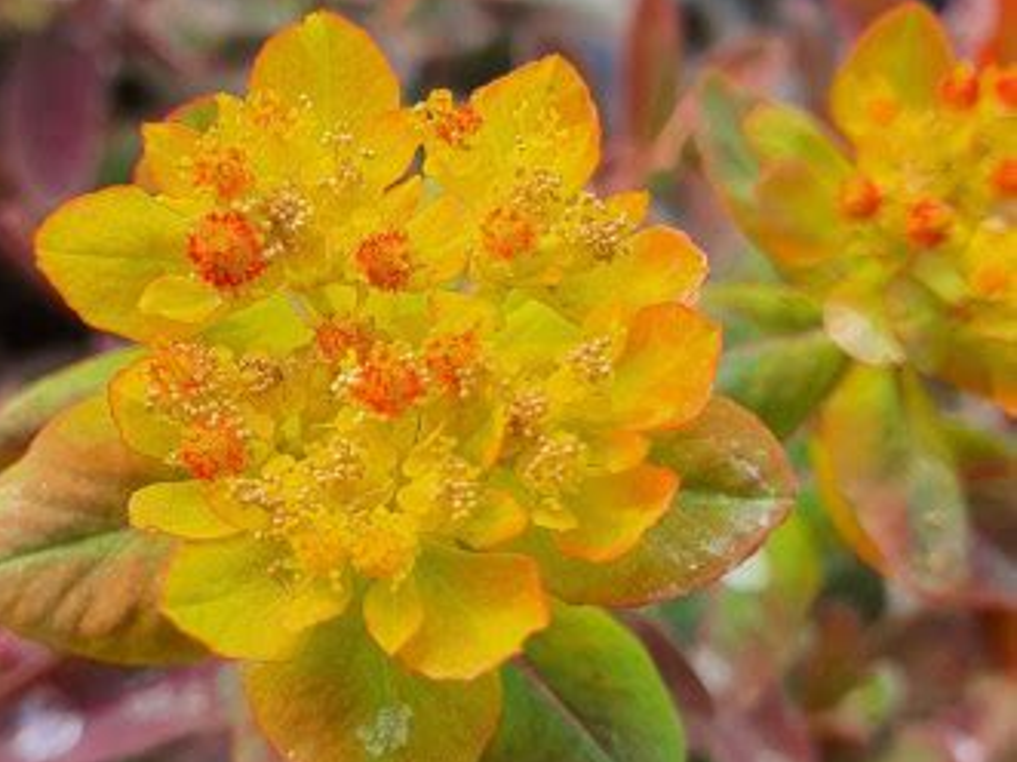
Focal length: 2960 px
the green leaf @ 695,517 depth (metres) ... 0.273
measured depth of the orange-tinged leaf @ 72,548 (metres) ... 0.278
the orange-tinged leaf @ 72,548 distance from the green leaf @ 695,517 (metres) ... 0.058
